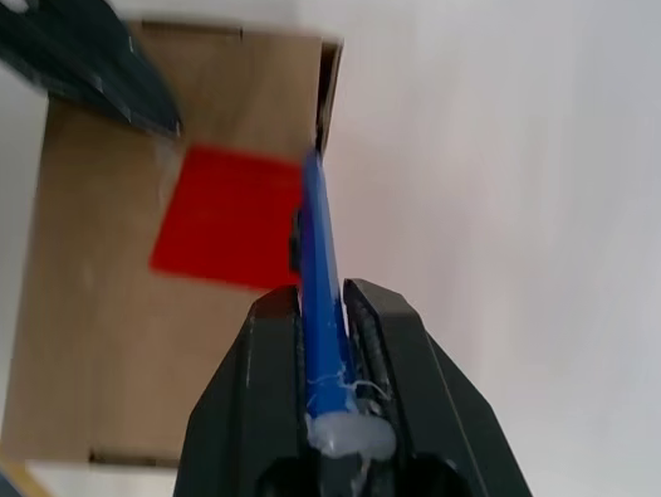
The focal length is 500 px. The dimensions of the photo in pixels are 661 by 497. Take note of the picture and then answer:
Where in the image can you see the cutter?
(319, 244)

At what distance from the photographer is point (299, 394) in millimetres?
64

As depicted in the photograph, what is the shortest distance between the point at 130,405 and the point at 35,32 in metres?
0.096

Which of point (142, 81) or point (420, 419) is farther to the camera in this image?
point (142, 81)

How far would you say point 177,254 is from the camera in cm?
13.4

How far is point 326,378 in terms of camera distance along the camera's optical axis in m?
0.066

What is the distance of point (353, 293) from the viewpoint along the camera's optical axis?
3.31 inches

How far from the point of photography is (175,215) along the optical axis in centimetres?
13.7

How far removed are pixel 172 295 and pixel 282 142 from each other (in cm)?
5.4

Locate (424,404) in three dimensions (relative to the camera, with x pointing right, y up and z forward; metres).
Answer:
(0.012, -0.020, 0.062)

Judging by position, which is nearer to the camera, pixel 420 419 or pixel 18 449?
pixel 420 419

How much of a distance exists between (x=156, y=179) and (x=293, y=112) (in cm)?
4.4

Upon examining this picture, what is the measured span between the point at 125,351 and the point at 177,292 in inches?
0.81

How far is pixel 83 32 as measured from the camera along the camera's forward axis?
122mm

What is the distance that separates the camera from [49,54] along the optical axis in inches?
4.63

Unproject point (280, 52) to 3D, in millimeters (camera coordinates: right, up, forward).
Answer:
(-15, 58, 145)

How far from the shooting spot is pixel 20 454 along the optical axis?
12.0 cm
